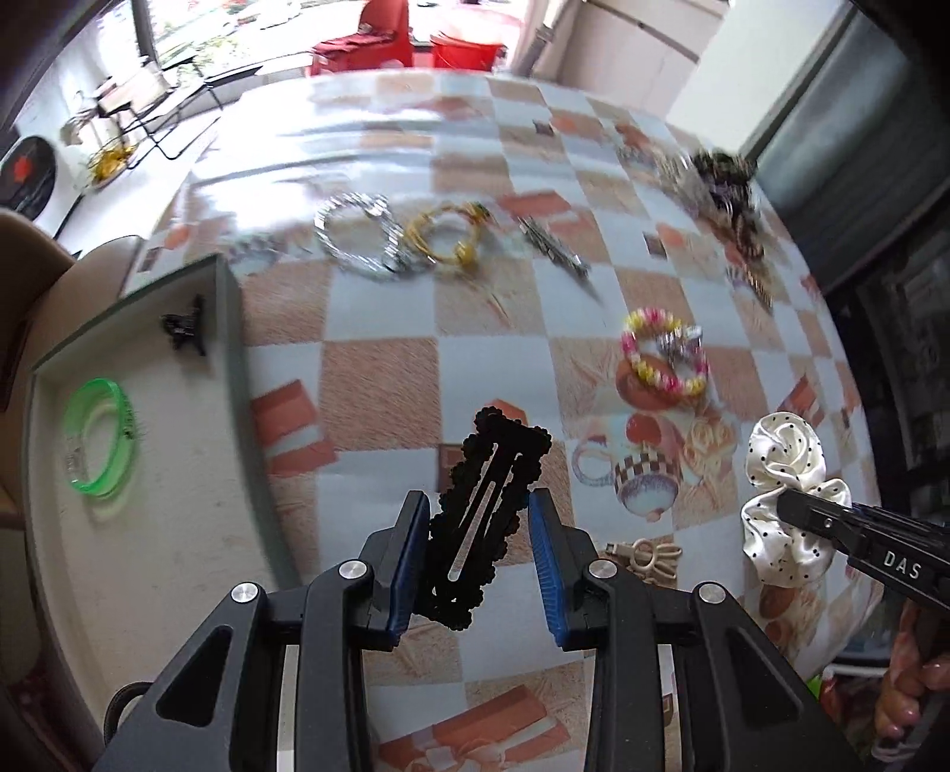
[request] Ignore everything else; how wide is the black scalloped snap hair clip at column 503, row 454?
[reply] 3 cm.
[request] Tell me how far into the scene the small black clip at column 183, row 331 sits, measured from the camera.
[reply] 16 cm.
